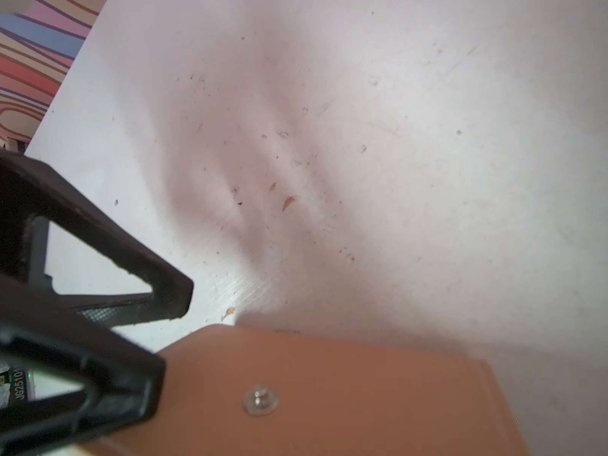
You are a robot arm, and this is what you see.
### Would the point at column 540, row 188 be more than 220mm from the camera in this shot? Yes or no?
no

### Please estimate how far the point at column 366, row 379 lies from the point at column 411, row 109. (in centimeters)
around 9cm

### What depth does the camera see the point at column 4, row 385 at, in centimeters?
around 20cm

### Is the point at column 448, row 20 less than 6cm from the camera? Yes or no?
no

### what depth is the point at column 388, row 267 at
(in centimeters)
around 10cm

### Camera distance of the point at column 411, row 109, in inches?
around 4in

